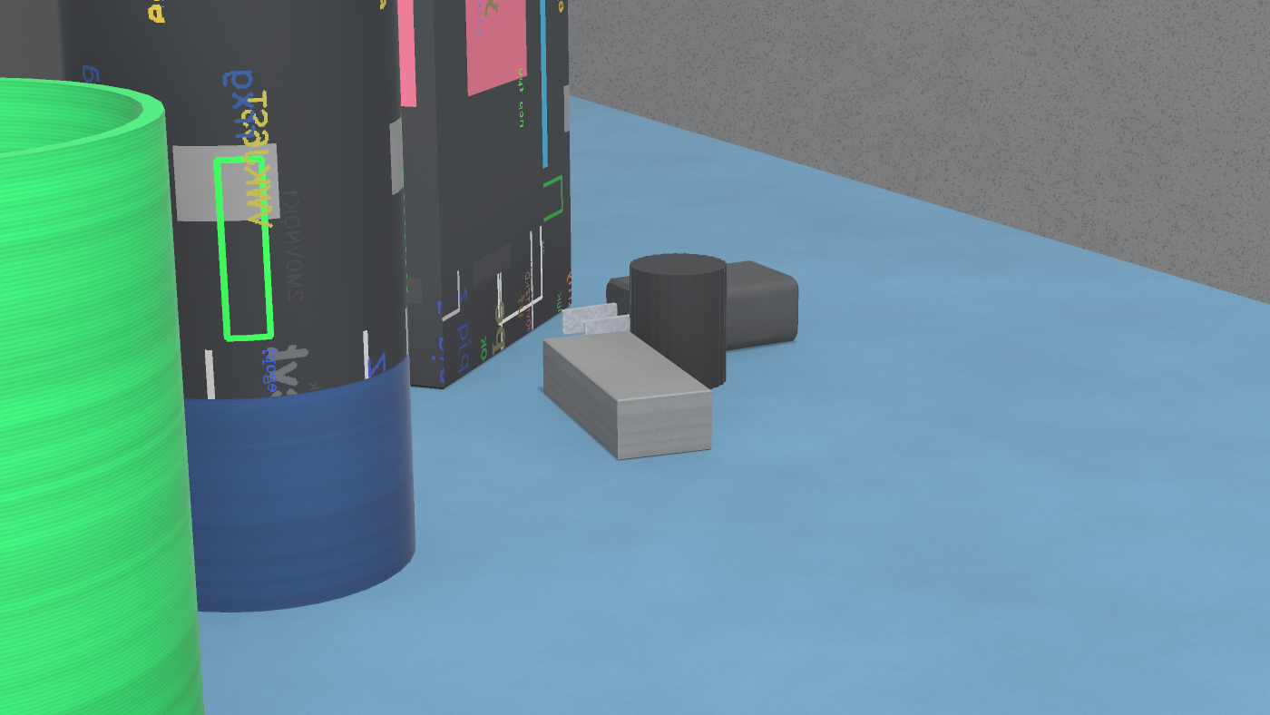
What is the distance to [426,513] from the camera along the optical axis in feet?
1.38

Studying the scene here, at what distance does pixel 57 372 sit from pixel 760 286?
28.4 cm

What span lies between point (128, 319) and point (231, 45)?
74mm

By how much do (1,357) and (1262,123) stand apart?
263.0cm

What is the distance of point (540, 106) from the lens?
1.802ft

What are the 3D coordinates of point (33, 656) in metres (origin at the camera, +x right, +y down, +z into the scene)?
(-0.082, 0.041, 0.281)

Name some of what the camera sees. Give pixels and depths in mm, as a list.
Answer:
- block (628, 395): 452 mm

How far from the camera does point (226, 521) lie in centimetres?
36.7

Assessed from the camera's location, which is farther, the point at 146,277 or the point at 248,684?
the point at 248,684

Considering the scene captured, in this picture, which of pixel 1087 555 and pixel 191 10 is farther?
pixel 1087 555

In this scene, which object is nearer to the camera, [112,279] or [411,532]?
[112,279]

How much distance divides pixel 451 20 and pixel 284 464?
6.31 inches

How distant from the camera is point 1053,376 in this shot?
51.6 cm

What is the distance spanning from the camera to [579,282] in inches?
24.13

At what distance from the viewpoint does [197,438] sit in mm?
363

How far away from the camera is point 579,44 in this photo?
10.526 ft

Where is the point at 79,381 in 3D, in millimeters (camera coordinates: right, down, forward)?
(-75, 3, 279)

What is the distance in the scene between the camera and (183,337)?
14.09 inches
